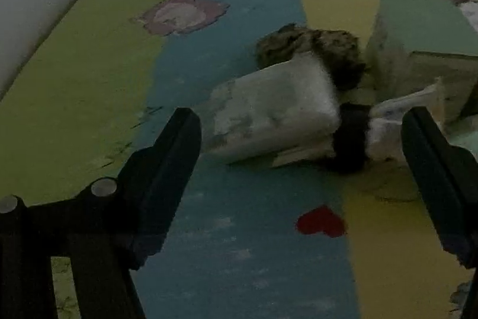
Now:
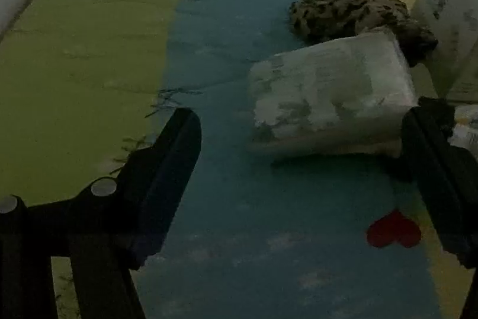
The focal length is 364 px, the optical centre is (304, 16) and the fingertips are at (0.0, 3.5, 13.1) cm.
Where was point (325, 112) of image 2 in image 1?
[262, 122]
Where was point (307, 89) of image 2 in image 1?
[250, 105]
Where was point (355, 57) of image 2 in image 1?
[287, 77]
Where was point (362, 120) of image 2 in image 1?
[288, 126]
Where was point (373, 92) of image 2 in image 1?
[297, 104]
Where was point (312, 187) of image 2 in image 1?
[257, 182]
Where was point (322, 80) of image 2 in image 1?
[261, 97]
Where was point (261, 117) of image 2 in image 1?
[218, 127]
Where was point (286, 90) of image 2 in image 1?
[235, 106]
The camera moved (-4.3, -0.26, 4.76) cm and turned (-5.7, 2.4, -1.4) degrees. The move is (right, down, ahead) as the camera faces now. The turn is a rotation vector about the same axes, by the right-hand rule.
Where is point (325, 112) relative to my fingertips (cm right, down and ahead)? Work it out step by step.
Match in image 1: (262, 122)
Lens distortion: small
Without the rotation = (262, 122) rotated by (5.7, -2.4, 1.4) degrees = (246, 83)
Shift in x = 246 - 325 = -79 px
Pixels from centre = 246 - 304 = -58 px
Depth = (focal length * move right - pixels from centre * move ahead) / shift = (364 * (-4.3) - (-58) * 4.76) / (-79) = (-1565.2 - (-276.08)) / (-79) = -1289.12 / (-79) = 16.3 cm
Right of the camera = (x - centre x) * depth / focal length = (325 - 304) * 16.3 / 364 = 0.9 cm
Down from the camera = (y - centre y) * depth / focal length = (112 - 16) * 16.3 / 364 = 4.3 cm
From the fingertips = (right, down, depth) - fingertips = (0.9, 4.3, 16.3) - (0.0, 3.5, 13.1) = (0.9, 0.8, 3.2) cm
Would closing now pinch that exact spot? no
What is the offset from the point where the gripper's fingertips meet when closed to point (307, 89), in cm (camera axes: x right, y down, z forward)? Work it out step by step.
Match in image 1: (250, 105)
Lens distortion: small
Without the rotation = (250, 105) rotated by (5.7, -2.4, 1.4) degrees = (234, 66)
Shift in x = 234 - 307 = -73 px
Pixels from centre = 234 - 304 = -70 px
Depth = (focal length * move right - pixels from centre * move ahead) / shift = (364 * (-4.3) - (-70) * 4.76) / (-73) = (-1565.2 - (-333.2)) / (-73) = -1232 / (-73) = 16.9 cm
Right of the camera = (x - centre x) * depth / focal length = (307 - 304) * 16.9 / 364 = 0.1 cm
Down from the camera = (y - centre y) * depth / focal length = (89 - 16) * 16.9 / 364 = 3.4 cm
From the fingertips = (right, down, depth) - fingertips = (0.1, 3.4, 16.9) - (0.0, 3.5, 13.1) = (0.1, -0.1, 3.8) cm
Would closing now pinch that exact spot? no
